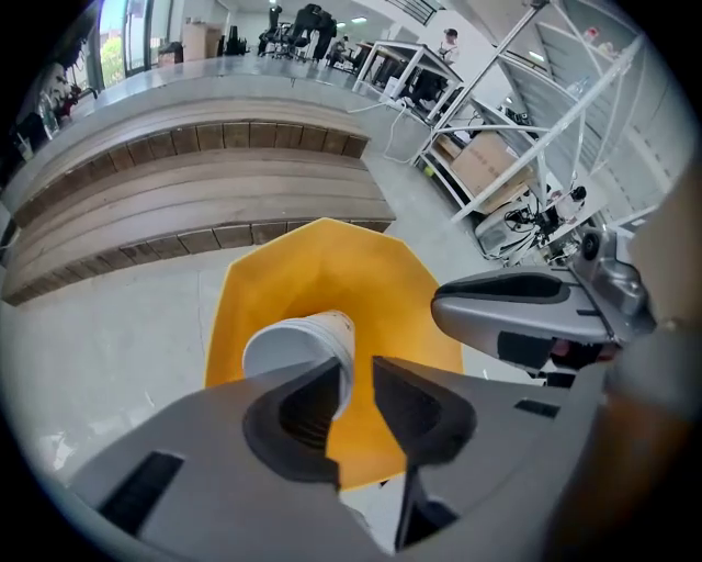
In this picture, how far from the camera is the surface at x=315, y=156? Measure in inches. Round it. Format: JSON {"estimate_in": 20}
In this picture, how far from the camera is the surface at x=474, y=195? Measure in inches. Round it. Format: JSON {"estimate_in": 31}
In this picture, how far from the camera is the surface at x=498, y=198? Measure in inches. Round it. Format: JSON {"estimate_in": 28}
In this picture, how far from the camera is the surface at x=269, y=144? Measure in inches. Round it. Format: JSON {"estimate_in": 17}
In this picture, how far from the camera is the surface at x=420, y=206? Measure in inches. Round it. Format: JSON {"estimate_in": 32}
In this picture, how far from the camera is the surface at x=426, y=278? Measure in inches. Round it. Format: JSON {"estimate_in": 7}
